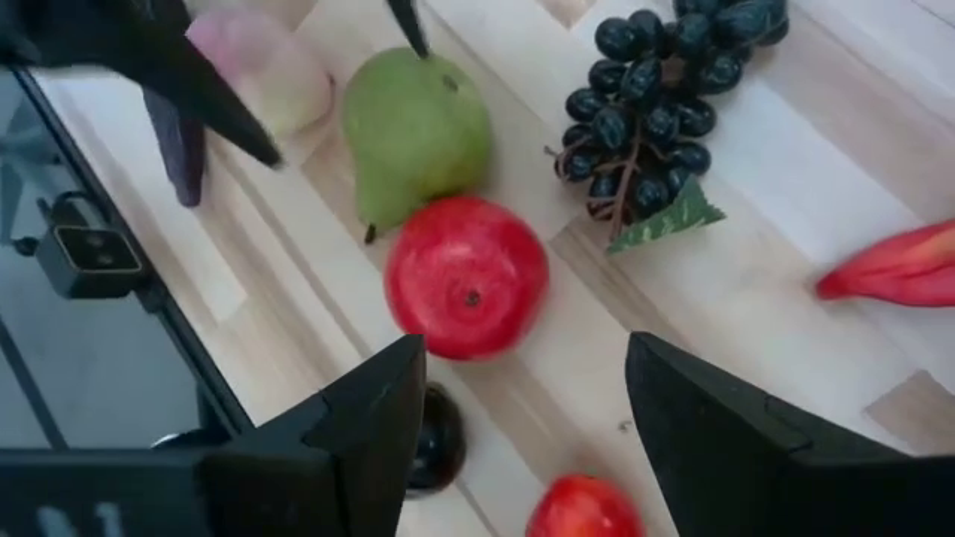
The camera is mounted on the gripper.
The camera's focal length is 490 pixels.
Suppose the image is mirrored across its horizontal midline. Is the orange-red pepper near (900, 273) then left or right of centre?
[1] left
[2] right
2
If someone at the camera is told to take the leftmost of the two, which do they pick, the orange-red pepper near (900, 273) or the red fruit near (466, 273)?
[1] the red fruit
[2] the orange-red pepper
1
